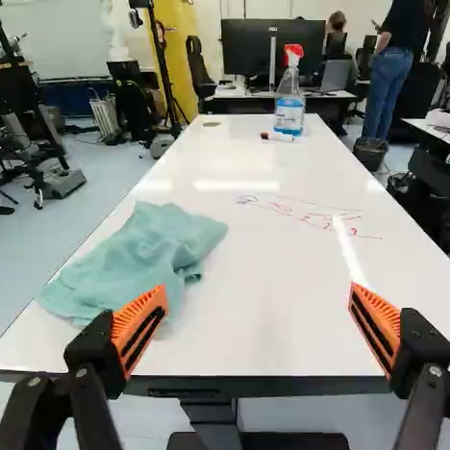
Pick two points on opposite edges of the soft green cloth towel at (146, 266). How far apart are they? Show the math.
True size ≈ 22.6 cm
Endpoints: (83, 324), (203, 216)
Size in pixels = √((203 − 83)² + (324 − 216)²) = 161 px
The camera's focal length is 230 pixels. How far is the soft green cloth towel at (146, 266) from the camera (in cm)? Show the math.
Distance from the camera = focal length × true size ÷ size in pixels = 230 × 22.6 ÷ 161 = 32.3 cm
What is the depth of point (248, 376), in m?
0.221
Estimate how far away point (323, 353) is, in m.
0.237
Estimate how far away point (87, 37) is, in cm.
350.8
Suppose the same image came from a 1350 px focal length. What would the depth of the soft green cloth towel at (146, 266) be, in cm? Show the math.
Distance from the camera = focal length × true size ÷ size in pixels = 1350 × 22.6 ÷ 161 = 189.5 cm
